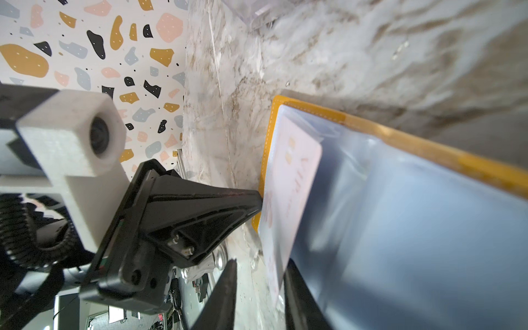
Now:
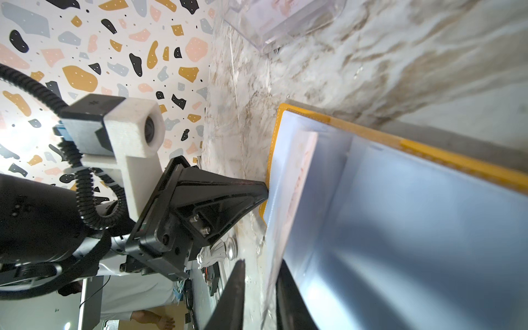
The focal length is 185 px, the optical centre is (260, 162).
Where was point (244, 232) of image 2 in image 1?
[235, 241]
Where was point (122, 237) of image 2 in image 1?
[79, 268]
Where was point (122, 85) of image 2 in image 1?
[81, 69]
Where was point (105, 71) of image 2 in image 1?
[57, 52]
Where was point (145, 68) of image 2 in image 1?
[108, 48]
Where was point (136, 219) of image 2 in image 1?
[95, 250]
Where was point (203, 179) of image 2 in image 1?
[183, 192]
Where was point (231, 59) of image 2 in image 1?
[211, 38]
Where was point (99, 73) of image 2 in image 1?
[49, 54]
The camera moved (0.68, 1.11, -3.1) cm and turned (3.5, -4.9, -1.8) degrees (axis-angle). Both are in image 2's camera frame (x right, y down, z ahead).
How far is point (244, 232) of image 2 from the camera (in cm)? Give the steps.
In image 1: (235, 241)
Lens distortion: small, but non-square pixels can throw off triangulation
Depth by eye ≈ 23.2 cm
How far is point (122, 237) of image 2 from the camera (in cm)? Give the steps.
In image 1: (79, 268)
Lens distortion: small, but non-square pixels can throw off triangulation
Depth by eye ≈ 17.3 cm
